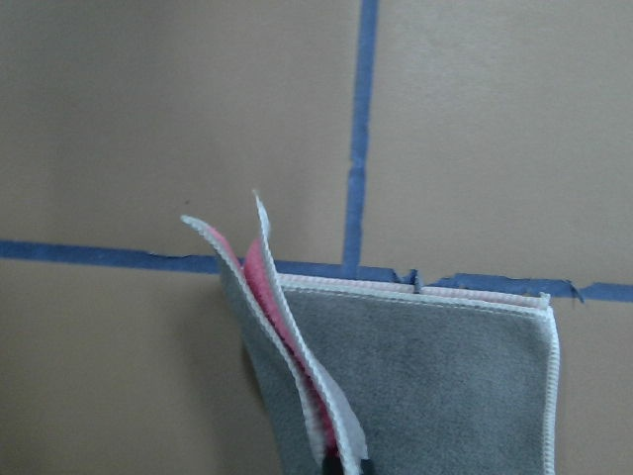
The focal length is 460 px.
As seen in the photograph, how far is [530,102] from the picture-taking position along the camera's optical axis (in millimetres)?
266

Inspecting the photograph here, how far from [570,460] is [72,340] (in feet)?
0.935

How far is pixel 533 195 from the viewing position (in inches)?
10.41

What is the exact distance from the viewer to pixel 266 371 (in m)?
0.230

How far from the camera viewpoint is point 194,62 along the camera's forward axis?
0.846 feet

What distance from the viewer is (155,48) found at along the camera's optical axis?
25.7cm

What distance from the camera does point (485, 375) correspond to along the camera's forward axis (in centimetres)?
25.6

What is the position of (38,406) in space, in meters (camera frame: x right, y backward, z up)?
(-0.151, -0.248, -0.090)

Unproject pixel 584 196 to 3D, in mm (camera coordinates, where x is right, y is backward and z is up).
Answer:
(154, -266, 25)

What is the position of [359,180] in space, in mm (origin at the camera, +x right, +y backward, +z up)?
(24, -260, 34)

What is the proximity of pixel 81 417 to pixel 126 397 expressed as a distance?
0.089 feet

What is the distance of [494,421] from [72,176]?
0.270 metres

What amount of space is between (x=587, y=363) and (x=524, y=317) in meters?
0.048

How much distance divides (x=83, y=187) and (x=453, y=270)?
8.31 inches

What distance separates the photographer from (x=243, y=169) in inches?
10.13

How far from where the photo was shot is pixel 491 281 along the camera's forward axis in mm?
261

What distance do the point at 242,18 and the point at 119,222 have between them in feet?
0.438

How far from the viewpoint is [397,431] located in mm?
252
